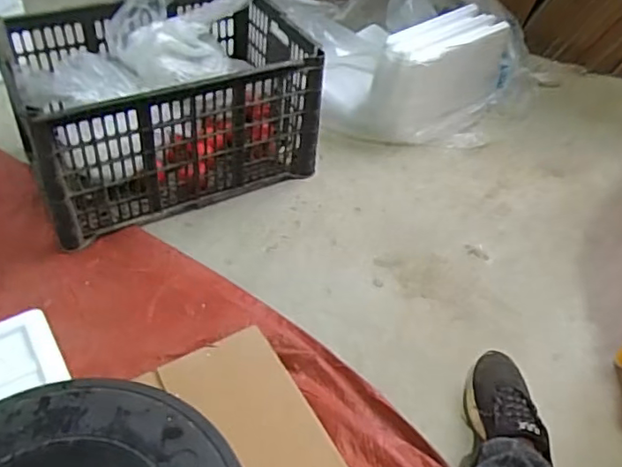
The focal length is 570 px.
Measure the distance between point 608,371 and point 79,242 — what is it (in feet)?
3.288

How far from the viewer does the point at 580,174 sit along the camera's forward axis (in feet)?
4.547

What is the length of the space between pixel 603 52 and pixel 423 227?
0.976 m

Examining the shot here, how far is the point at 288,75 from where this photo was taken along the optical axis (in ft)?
3.816

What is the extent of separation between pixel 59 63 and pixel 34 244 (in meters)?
0.405

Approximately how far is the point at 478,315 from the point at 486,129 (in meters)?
0.615

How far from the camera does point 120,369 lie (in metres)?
0.916

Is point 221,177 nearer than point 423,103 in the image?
Yes

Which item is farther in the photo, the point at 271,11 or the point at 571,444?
the point at 271,11

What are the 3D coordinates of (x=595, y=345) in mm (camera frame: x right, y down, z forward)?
(498, 195, 1018)

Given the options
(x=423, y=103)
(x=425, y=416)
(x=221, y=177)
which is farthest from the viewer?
(x=423, y=103)

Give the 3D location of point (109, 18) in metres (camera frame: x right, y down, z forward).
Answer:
(-0.442, -0.471, 1.246)

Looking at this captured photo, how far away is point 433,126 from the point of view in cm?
145.2

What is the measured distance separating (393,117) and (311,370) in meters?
0.731

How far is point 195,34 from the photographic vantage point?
48.94 inches

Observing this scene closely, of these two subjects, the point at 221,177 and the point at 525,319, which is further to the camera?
the point at 221,177

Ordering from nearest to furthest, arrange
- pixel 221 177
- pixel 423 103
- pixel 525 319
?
pixel 525 319, pixel 221 177, pixel 423 103

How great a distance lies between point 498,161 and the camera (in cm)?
141.0

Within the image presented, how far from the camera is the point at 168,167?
1.146m

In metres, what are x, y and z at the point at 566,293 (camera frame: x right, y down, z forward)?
(0.483, 0.113, 1.098)

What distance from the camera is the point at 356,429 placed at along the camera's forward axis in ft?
2.771

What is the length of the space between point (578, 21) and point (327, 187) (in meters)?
1.004

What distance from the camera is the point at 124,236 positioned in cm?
117.1
